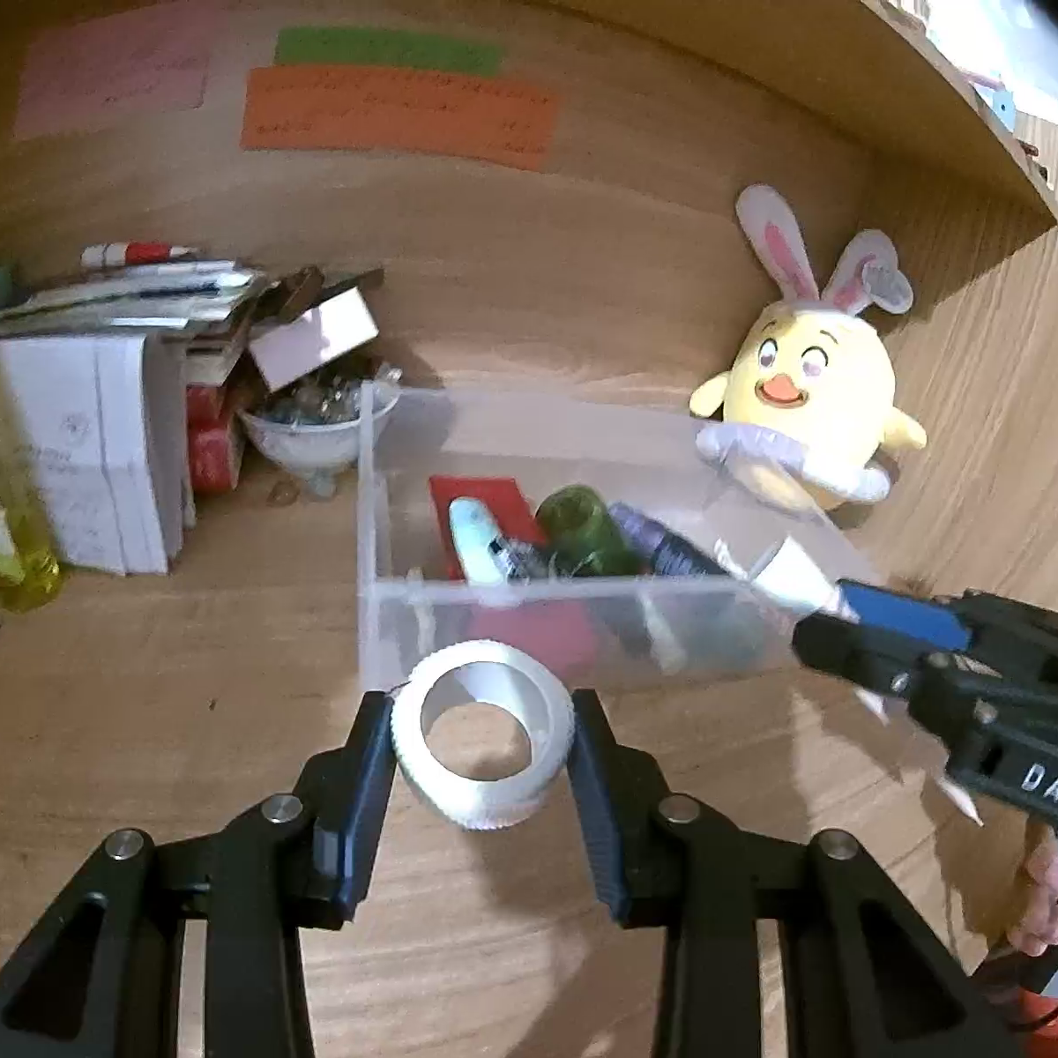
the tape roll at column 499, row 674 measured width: 3.6 cm
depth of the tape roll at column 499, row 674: 11.7 cm
